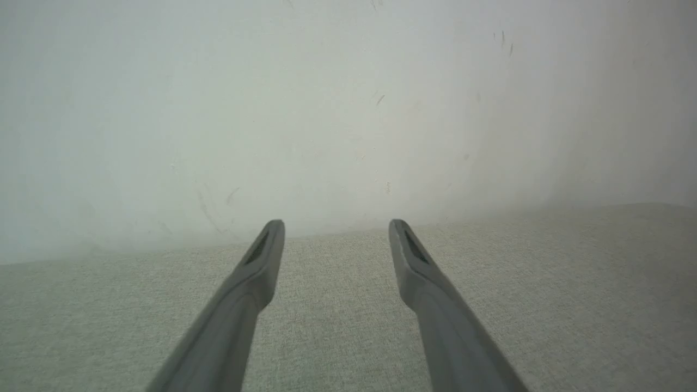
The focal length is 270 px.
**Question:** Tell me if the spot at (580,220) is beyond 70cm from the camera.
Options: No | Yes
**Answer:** No

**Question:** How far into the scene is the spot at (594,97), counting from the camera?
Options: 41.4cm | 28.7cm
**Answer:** 41.4cm

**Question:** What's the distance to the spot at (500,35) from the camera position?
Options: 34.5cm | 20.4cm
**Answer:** 34.5cm

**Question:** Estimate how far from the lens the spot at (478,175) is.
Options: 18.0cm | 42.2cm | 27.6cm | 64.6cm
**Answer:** 42.2cm

